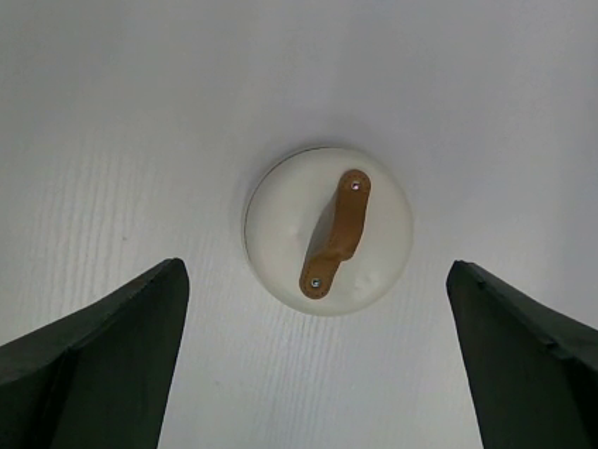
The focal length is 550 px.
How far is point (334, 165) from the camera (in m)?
0.338
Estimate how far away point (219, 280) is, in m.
0.349
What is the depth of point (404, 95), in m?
0.361
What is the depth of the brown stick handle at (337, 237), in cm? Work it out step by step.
Physical size ~ 8.1 cm
Opposite edges: (313, 298), (364, 174)
Size in the image = sqrt((364 - 313)**2 + (298 - 174)**2) = 134 px
Distance from the camera = focal length * physical size / size in the image = 550 * 8.1 / 134 = 33.2 cm
